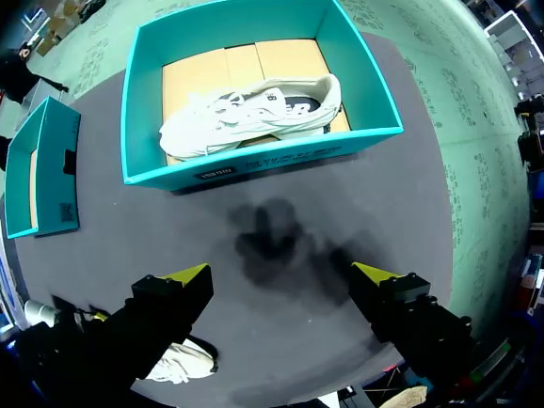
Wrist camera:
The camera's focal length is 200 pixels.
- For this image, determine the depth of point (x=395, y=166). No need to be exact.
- 36 cm
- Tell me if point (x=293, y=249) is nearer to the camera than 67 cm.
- yes
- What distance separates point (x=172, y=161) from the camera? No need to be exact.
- 33 cm
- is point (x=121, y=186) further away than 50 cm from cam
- no
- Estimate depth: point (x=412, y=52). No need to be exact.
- 123 cm
